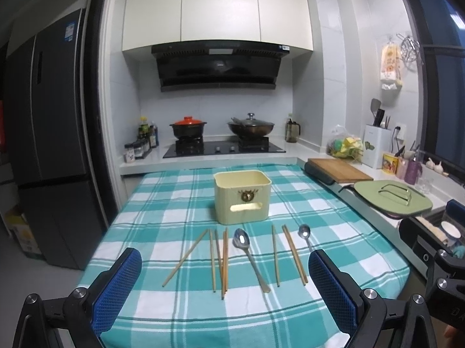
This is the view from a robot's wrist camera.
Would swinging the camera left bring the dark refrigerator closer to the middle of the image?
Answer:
yes
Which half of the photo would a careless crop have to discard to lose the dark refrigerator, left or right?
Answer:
left
